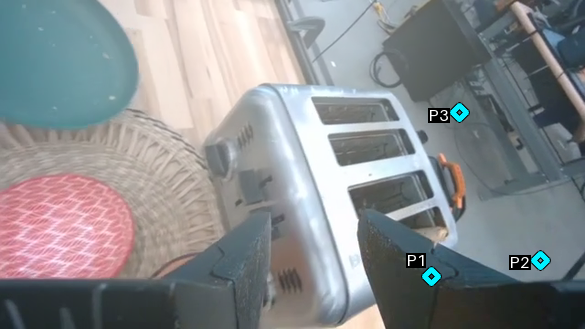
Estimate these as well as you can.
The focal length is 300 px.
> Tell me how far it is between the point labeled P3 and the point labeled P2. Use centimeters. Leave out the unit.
159.0
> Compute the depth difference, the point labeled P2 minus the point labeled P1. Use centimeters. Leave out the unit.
268.9
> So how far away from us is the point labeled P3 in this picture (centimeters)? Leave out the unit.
306.7
